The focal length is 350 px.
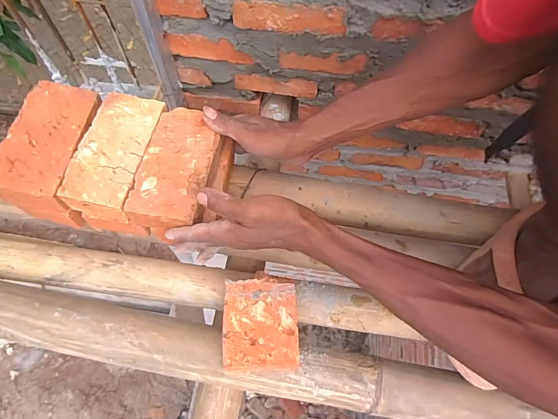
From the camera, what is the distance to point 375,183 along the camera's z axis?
845 mm

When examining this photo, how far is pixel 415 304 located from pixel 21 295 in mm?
422

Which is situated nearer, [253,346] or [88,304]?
[253,346]

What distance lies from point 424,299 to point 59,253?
16.68 inches

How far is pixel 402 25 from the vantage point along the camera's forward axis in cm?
47.4

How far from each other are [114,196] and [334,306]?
0.944ft

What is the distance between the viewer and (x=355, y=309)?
1.432 feet

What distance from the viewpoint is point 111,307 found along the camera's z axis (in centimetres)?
41.2

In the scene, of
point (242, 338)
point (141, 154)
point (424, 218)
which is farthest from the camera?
point (424, 218)

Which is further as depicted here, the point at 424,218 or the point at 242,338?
the point at 424,218

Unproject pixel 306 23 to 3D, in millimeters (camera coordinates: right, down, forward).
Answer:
(38, -255, 487)

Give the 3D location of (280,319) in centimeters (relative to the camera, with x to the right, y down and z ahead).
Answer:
(0.1, 11.7, 37.8)

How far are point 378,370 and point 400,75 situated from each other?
12.77 inches

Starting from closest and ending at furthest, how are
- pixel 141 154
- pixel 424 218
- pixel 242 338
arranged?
pixel 242 338 → pixel 141 154 → pixel 424 218

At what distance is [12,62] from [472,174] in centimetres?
188.7

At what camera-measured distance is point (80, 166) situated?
1.303 feet

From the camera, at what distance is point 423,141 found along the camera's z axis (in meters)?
0.687

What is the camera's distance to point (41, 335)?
15.09 inches

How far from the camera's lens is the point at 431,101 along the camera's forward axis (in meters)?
0.384

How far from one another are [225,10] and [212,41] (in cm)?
6.2

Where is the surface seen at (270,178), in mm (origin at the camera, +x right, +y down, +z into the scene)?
(-12, -45, 510)

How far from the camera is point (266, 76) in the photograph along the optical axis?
586 mm

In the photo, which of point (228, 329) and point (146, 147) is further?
point (146, 147)
